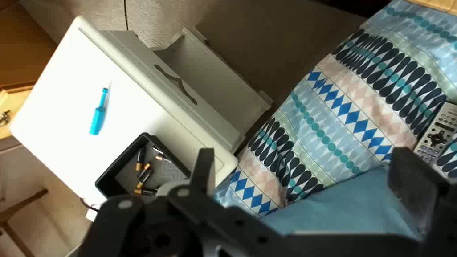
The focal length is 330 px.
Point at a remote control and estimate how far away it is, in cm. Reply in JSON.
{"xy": [446, 122], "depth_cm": 64.7}
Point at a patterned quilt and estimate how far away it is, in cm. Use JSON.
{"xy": [423, 58], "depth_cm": 68.8}
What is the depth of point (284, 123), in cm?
81.5
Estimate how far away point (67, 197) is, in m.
1.987
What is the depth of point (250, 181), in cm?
78.4
